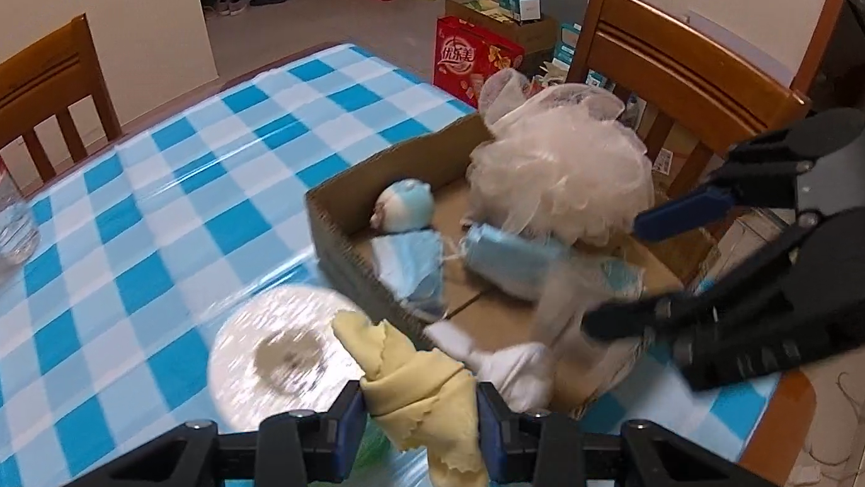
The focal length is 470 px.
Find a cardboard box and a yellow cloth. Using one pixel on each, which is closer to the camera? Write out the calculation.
Cardboard box: pixel (470, 54), depth ≈ 169.1 cm
Yellow cloth: pixel (421, 396), depth ≈ 14.0 cm
Depths: 14.0 < 169.1
Closer to the camera: yellow cloth
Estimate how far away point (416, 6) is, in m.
2.610
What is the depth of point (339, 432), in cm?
10.8
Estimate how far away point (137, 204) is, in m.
0.448
